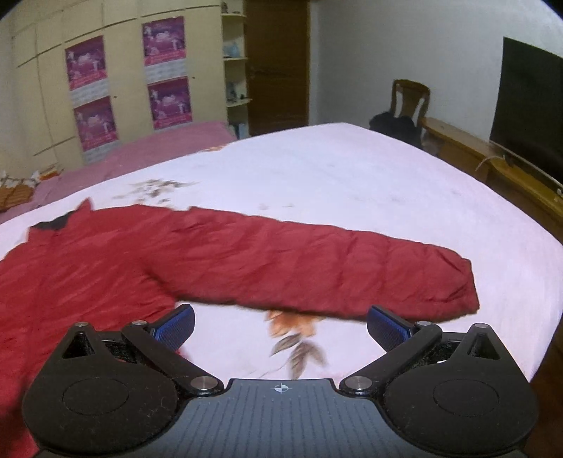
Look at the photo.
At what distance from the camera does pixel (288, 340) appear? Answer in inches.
I'd estimate 9.5 in.

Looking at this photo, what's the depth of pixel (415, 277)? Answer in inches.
Approximately 11.4 in.

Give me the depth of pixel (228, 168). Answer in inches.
22.3 in from the camera.

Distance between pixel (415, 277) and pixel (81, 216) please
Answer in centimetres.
It comes to 56.6 cm.

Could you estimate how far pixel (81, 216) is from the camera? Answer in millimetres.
Roughly 399 mm.

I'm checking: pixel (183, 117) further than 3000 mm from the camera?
No.

